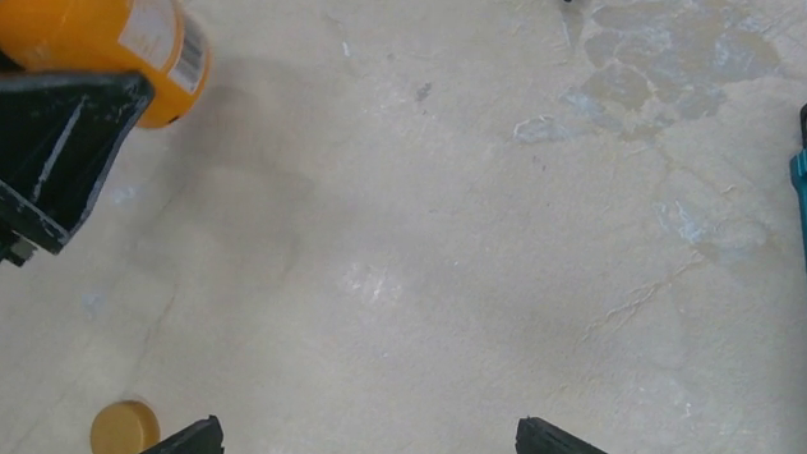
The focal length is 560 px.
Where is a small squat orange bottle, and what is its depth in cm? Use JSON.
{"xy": [61, 28], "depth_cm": 21.2}
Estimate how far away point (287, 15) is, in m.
0.316
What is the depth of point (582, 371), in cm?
25.4
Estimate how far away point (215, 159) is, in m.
0.322
